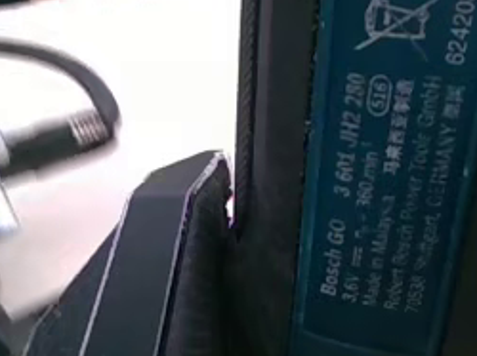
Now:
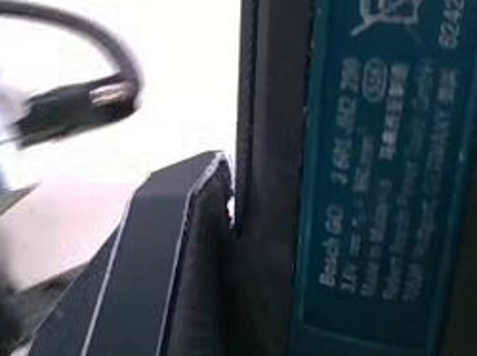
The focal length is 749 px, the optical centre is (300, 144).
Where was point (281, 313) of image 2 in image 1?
on the gripper
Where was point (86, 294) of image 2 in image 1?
on the gripper
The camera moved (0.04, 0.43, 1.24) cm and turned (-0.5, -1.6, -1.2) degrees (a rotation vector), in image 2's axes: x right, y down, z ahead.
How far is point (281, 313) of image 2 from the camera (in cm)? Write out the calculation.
In image 1: it moves with the camera, so can't triangulate
Estimated depth ≈ 7.5 cm
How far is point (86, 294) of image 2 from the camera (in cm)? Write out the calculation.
In image 1: it moves with the camera, so can't triangulate
Estimated depth ≈ 6.6 cm
